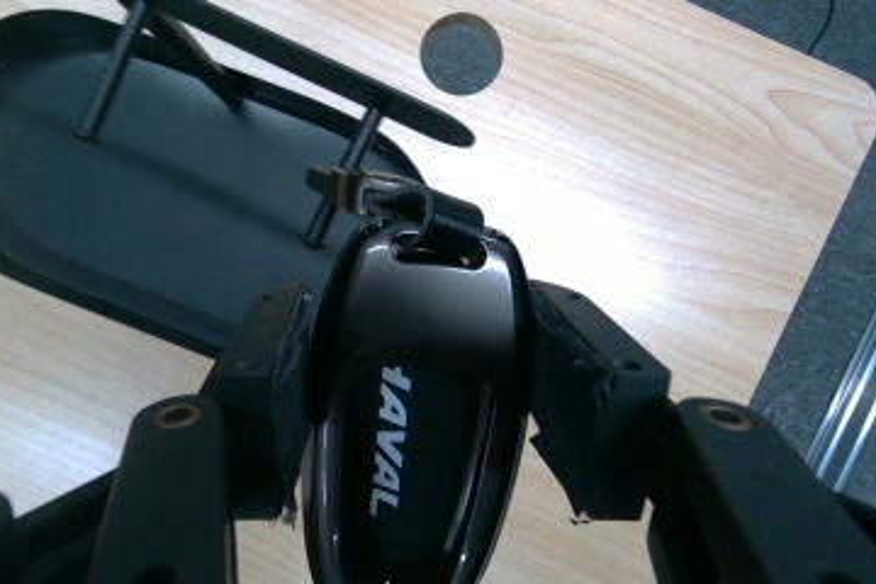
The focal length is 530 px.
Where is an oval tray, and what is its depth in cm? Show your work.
Position in the image: (37, 156)
Endpoints: (85, 305), (176, 72)
Apparent size = sqrt((176 - 85)^2 + (305 - 72)^2) = 250 px
Physical size ≈ 15.1 cm
Depth = focal length * physical size / apparent size = 530 * 15.1 / 250 = 32.0 cm
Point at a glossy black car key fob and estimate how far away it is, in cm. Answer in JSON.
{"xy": [414, 412], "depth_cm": 9.0}
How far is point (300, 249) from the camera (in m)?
0.32
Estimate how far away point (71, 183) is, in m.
0.32
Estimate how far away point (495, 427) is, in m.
0.09
